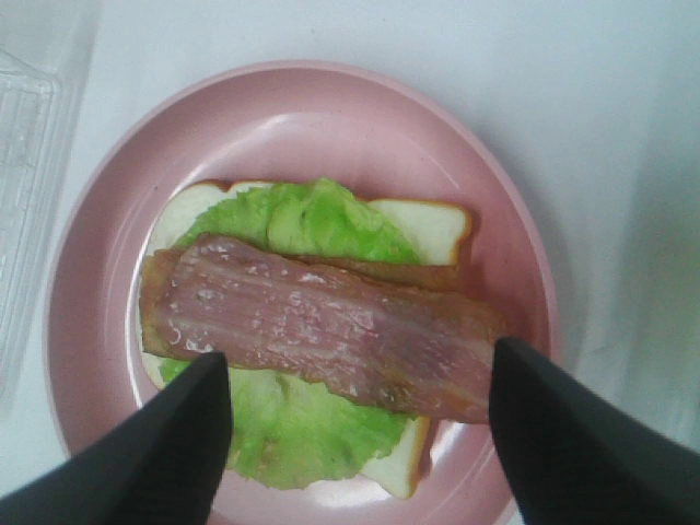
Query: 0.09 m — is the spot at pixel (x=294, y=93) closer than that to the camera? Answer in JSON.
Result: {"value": false}
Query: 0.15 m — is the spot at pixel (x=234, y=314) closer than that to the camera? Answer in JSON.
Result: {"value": false}
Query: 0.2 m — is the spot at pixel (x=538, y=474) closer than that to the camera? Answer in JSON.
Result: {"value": true}
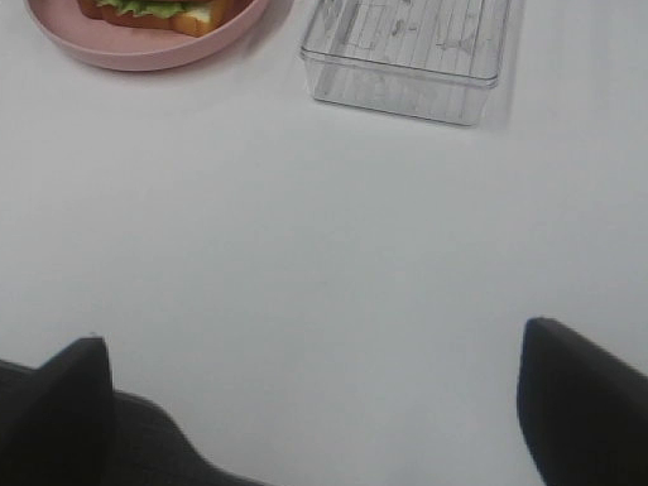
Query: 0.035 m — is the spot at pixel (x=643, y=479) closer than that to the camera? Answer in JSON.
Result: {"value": false}
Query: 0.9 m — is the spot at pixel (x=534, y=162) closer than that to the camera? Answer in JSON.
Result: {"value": true}
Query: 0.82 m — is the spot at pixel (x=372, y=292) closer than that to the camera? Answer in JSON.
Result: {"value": true}
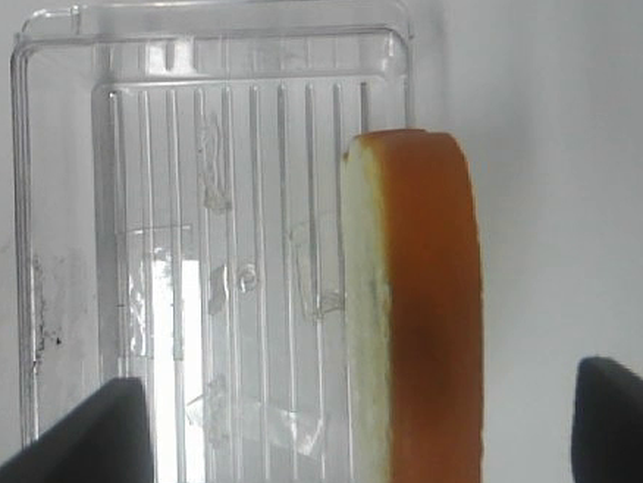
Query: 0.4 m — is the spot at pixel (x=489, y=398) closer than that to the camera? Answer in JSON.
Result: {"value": true}
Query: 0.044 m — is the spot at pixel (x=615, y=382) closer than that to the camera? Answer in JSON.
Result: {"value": false}
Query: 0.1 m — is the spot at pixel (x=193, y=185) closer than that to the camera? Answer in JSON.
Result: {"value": false}
